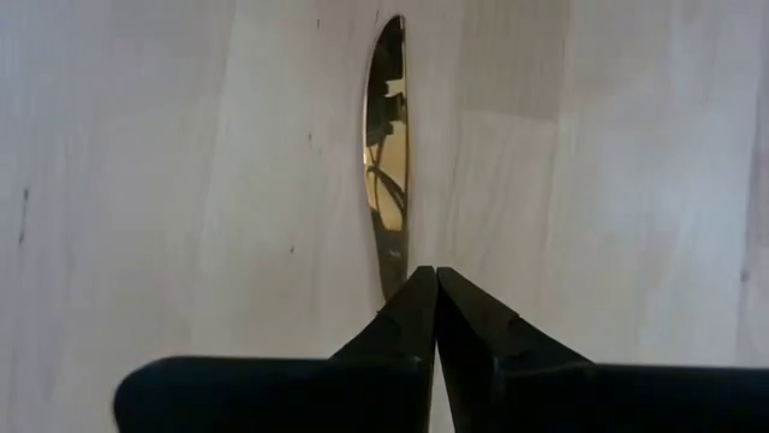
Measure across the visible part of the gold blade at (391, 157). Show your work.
Real size ≈ 1.8 cm
Edge pixels: (363, 157), (409, 157)
Size in the image = 409 - 363 = 46 px
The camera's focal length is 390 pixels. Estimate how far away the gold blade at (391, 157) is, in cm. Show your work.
Distance from the camera = focal length * real size / size in the image = 390 * 1.8 / 46 = 15.3 cm
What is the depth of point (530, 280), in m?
0.161
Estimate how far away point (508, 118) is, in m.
0.163
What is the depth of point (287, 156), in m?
0.153
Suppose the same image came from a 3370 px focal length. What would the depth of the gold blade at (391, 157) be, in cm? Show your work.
Distance from the camera = focal length * real size / size in the image = 3370 * 1.8 / 46 = 131.9 cm
